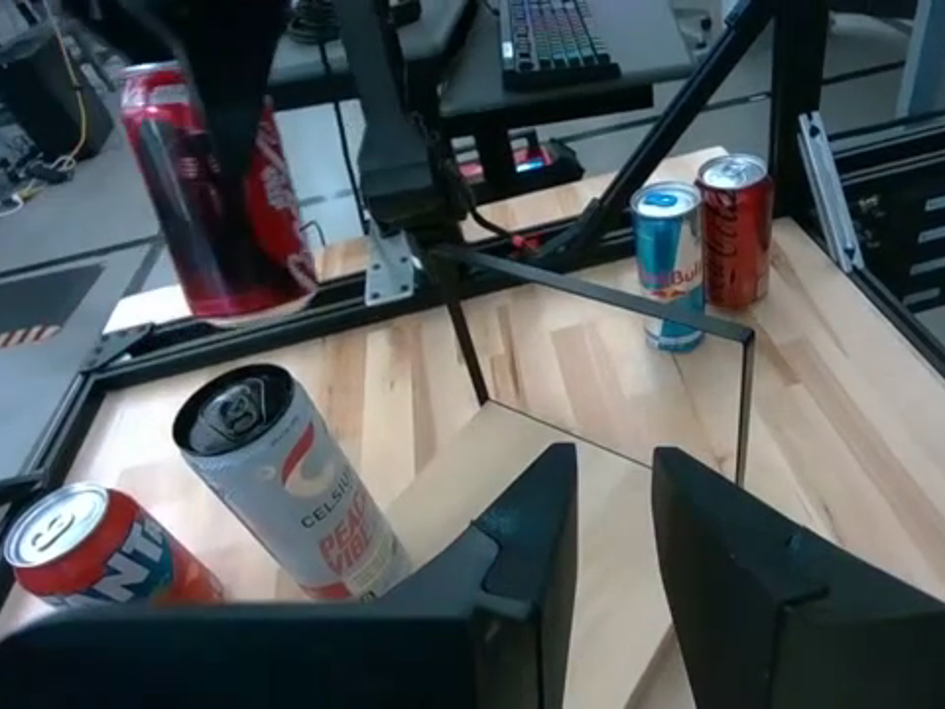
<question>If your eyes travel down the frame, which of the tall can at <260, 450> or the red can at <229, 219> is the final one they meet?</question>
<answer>The tall can</answer>
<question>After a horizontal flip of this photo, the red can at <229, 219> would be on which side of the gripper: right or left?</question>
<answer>Right</answer>
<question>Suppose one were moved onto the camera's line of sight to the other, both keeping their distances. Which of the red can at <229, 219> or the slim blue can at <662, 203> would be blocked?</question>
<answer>The slim blue can</answer>
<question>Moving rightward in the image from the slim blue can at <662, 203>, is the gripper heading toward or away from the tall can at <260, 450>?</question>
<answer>Away from</answer>
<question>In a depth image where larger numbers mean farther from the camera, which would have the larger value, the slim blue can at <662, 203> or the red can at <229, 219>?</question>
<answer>The slim blue can</answer>
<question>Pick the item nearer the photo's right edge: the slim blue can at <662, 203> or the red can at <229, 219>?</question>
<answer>The slim blue can</answer>
